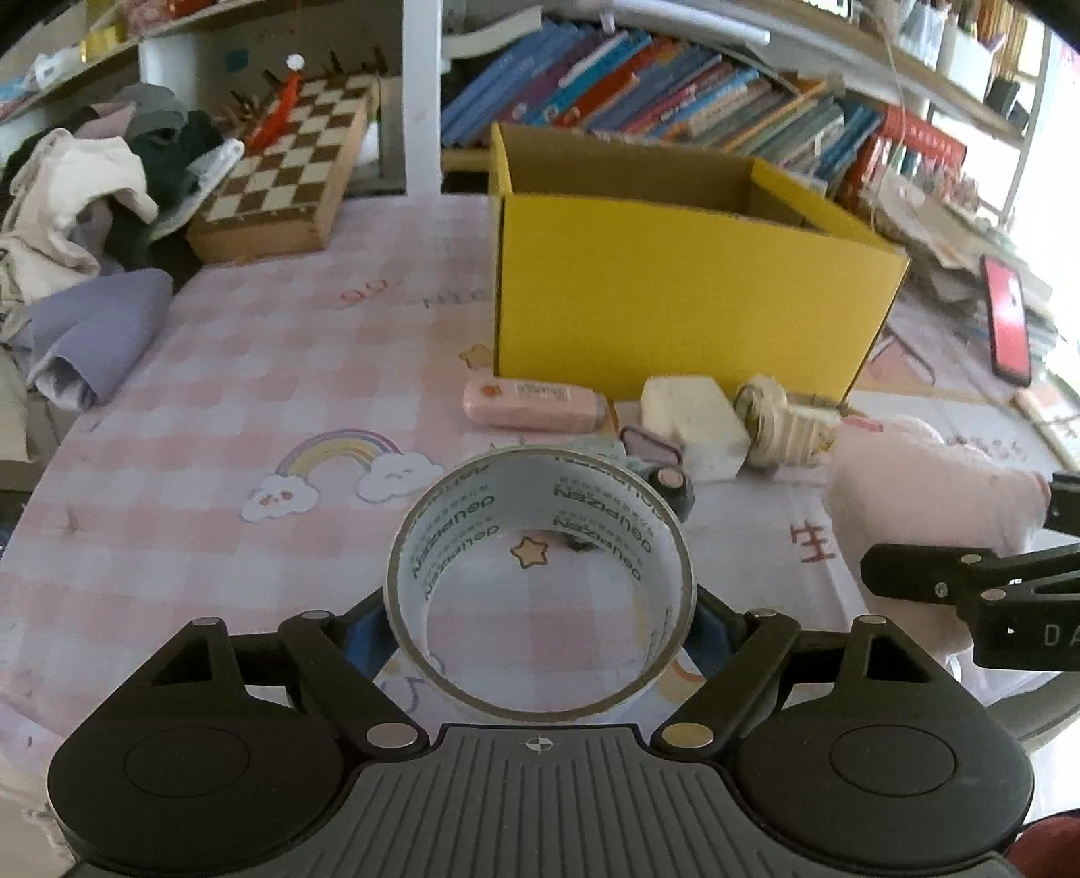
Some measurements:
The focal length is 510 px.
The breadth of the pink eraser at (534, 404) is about 25 mm.
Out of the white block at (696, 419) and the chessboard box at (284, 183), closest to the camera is the white block.
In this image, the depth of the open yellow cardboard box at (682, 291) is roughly 229 mm.
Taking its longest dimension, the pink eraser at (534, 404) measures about 73 mm.
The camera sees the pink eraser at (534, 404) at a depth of 249 mm.
